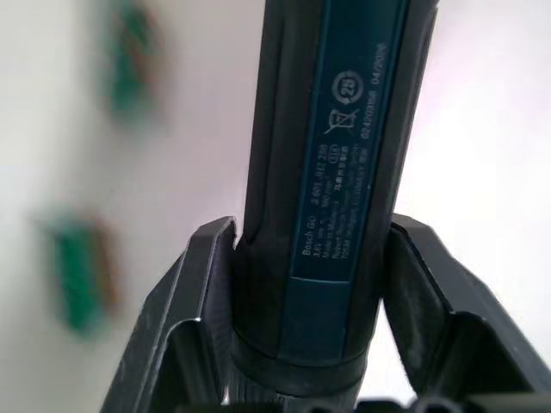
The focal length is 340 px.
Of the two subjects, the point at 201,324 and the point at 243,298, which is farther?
the point at 243,298

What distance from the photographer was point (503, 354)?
5.4 cm

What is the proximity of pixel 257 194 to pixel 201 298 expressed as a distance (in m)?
0.025

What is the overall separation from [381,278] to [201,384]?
0.045 m

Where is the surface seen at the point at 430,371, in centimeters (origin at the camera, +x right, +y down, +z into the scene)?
(2.9, 3.2, 6.3)

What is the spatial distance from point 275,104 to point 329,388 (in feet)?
0.223

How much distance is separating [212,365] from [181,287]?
0.052 feet

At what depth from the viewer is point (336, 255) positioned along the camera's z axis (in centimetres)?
7.1

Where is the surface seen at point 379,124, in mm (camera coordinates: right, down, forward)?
(20, -15, 64)

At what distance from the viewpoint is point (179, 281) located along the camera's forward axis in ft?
0.216

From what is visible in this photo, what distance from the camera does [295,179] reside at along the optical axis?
6.7 centimetres

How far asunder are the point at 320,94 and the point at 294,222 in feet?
0.084

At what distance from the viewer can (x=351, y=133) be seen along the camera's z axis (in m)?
0.064

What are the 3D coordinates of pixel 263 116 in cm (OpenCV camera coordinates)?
(-0.3, -1.8, 7.0)

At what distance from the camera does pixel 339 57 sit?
2.38 inches

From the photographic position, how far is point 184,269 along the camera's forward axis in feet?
0.224

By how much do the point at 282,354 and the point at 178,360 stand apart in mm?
29

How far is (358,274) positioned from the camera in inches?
2.90

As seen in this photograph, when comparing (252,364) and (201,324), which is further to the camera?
(252,364)

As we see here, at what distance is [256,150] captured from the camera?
73 mm
